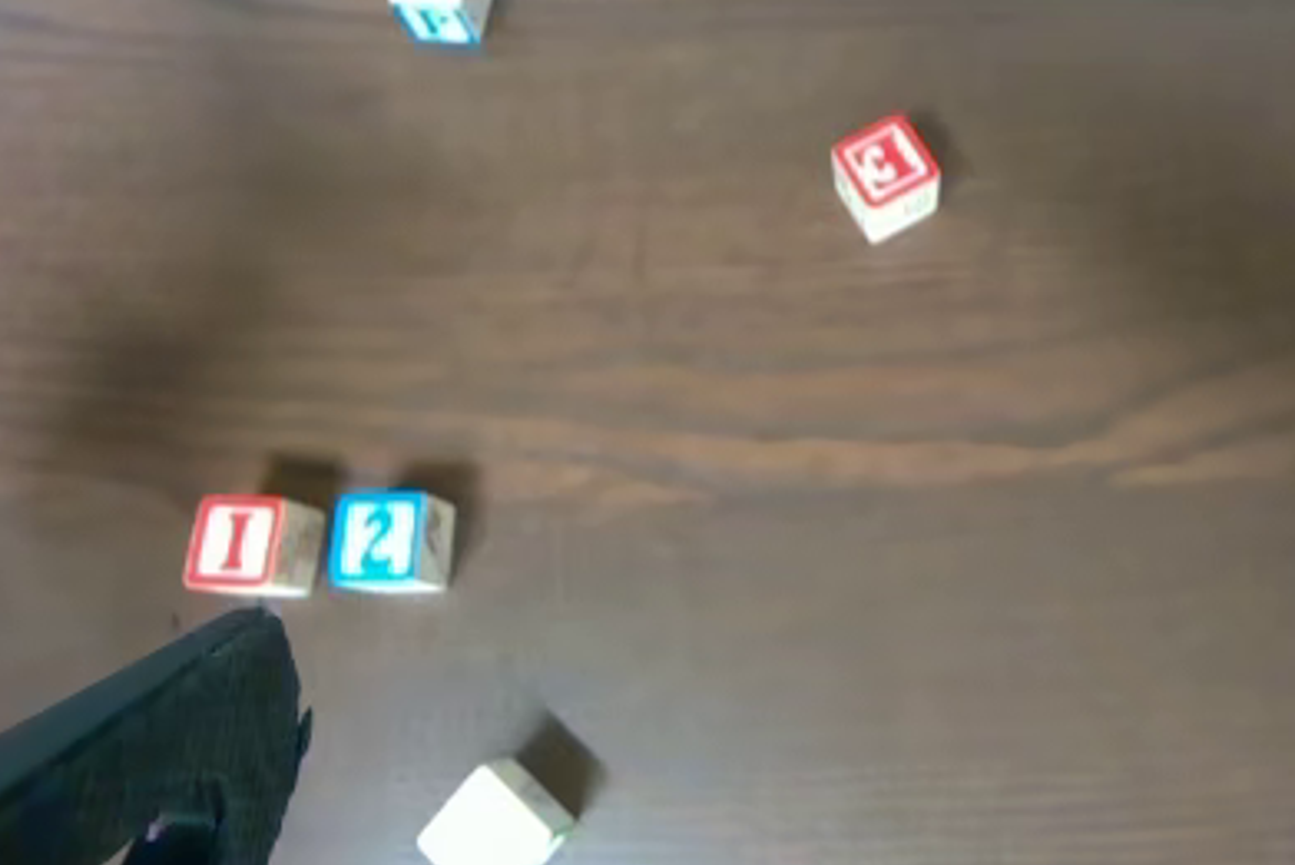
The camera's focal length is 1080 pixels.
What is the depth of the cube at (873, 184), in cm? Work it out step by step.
True span ≈ 3.6 cm
Edges: (843, 201), (930, 153)
Apparent span = √((930 − 843)² + (201 − 153)²) = 99 px
Distance from the camera = focal length × true span ÷ apparent span = 1080 × 3.6 ÷ 99 = 39.3 cm
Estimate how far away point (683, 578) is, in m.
0.372
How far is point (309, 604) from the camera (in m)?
0.380
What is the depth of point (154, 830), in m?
0.083
